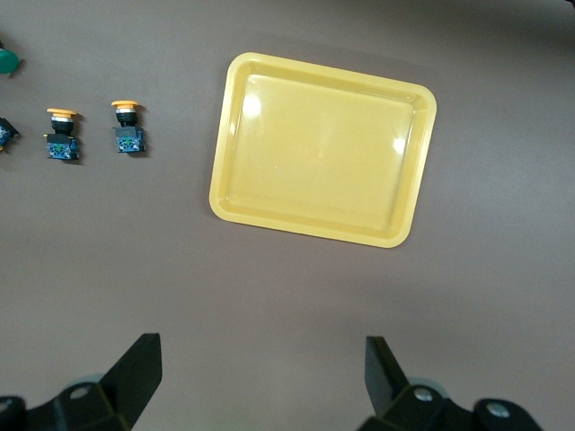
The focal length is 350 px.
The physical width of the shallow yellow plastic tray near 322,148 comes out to 33.3 centimeters.
